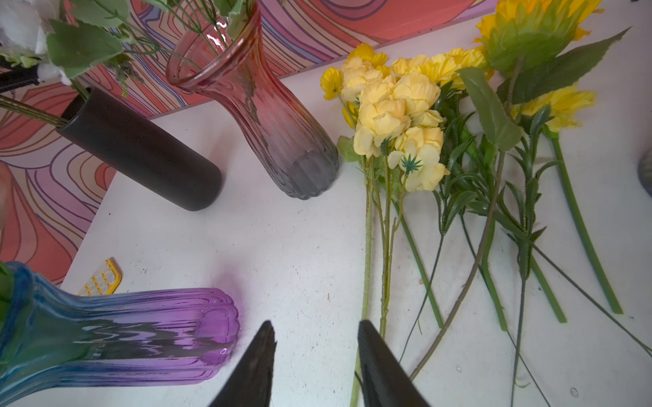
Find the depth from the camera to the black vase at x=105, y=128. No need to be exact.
0.31 m.
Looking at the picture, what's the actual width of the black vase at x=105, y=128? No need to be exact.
0.09 m.
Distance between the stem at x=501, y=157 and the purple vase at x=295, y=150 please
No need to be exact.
0.22 m.
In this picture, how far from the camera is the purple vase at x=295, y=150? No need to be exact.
0.28 m.
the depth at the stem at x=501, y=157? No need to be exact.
0.23 m.
